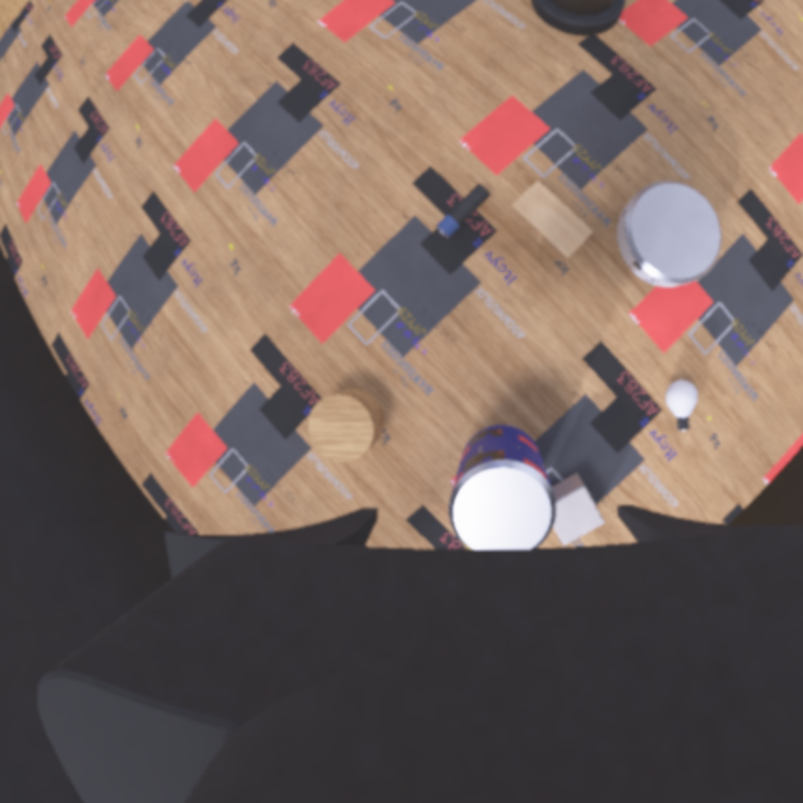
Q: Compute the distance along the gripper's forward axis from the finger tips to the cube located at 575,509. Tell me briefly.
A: 8.2 inches ahead.
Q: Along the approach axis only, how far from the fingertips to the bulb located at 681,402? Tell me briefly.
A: 8.3 inches from the fingertips.
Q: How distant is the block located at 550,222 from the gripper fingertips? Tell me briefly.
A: Around 10.3 inches to the block located at 550,222.
